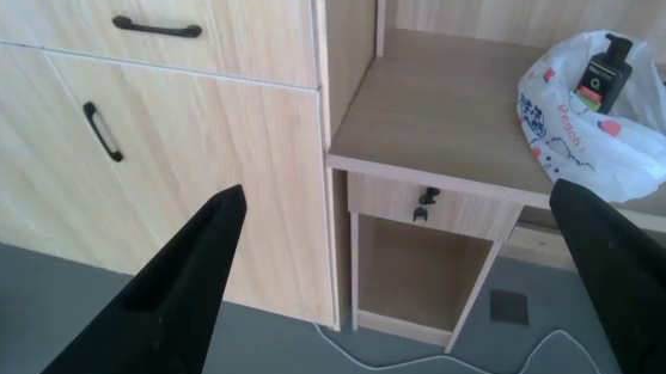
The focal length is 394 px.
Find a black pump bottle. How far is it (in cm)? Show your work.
Pixel: (602, 74)
Edges: (588, 62), (625, 83)
Apparent size = √((625 − 588)² + (83 − 62)²) = 43 px
Physical size ≈ 6.0 cm
Depth = focal length × physical size / apparent size = 394 × 6.0 / 43 = 55.0 cm
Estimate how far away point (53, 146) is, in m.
0.697
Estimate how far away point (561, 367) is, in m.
0.981
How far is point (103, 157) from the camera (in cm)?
68.6
